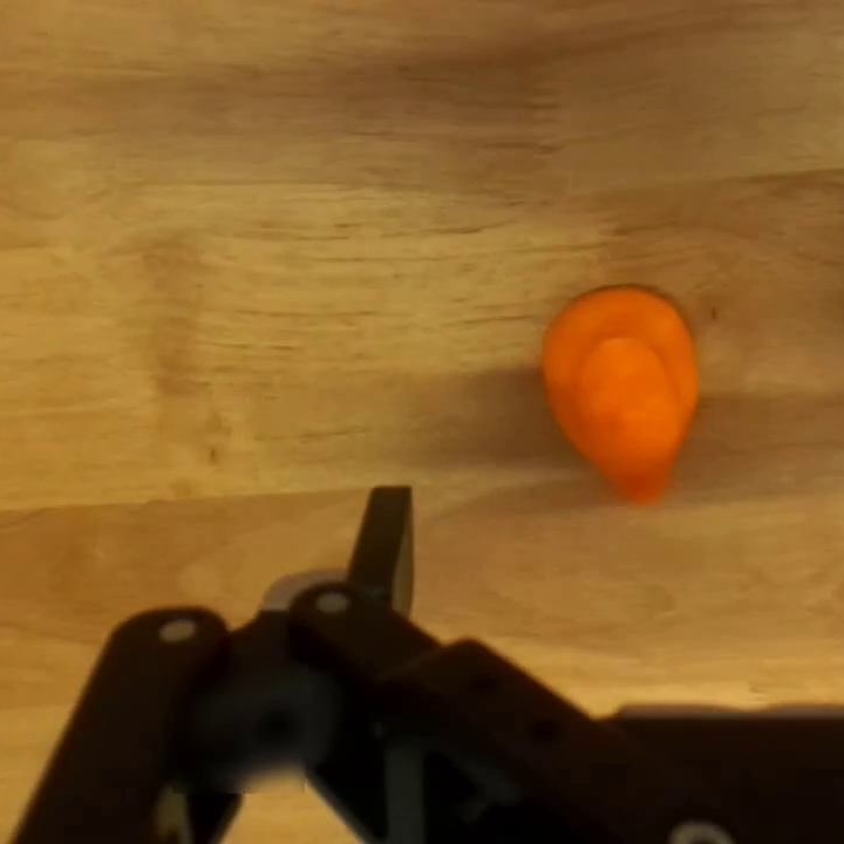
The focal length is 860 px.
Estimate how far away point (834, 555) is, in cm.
24.2
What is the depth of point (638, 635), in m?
0.259
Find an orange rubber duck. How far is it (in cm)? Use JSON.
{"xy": [620, 353], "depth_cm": 18.7}
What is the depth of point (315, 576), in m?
0.258
